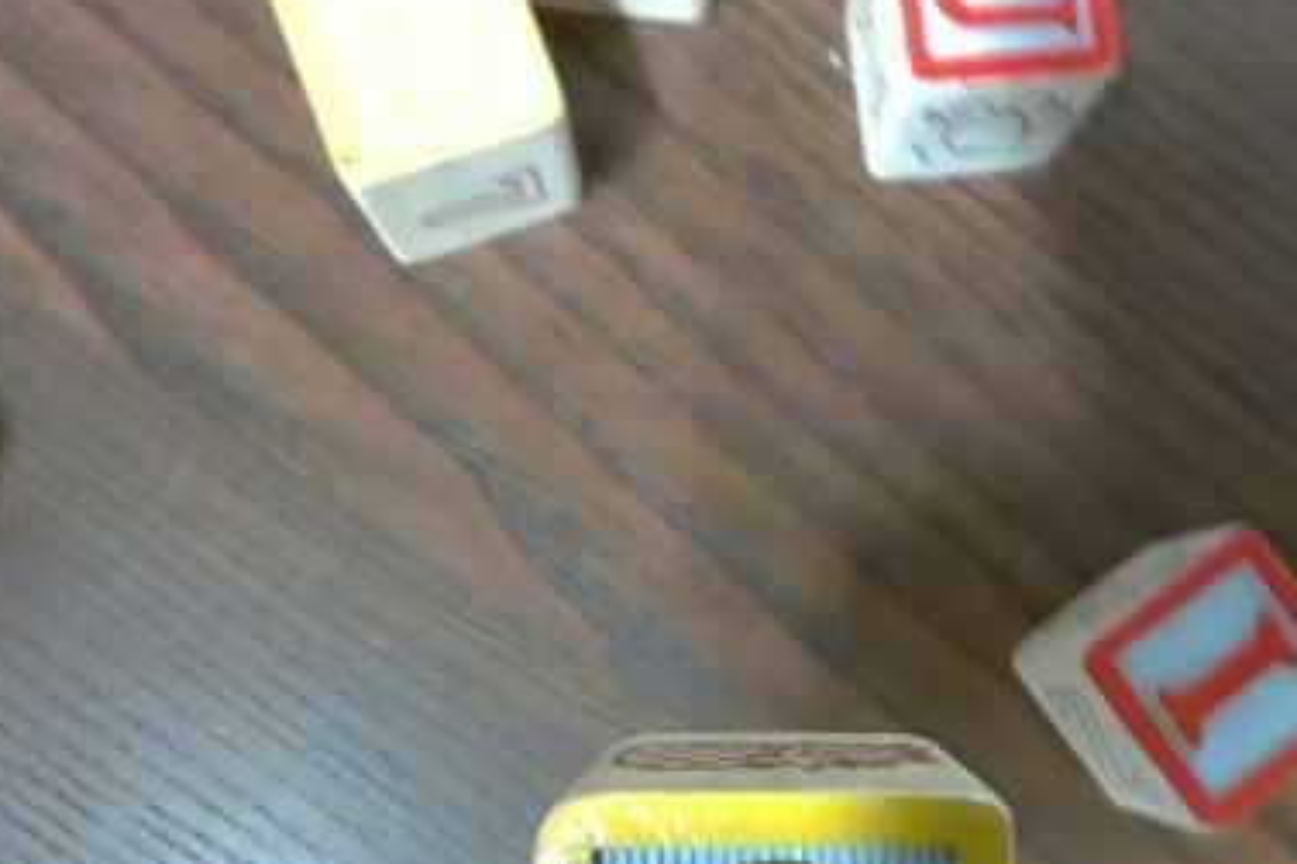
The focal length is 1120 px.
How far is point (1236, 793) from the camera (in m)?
0.144
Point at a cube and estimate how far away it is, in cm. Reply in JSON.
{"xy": [421, 53], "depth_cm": 14.1}
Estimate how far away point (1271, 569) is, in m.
0.145
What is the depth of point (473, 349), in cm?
17.0
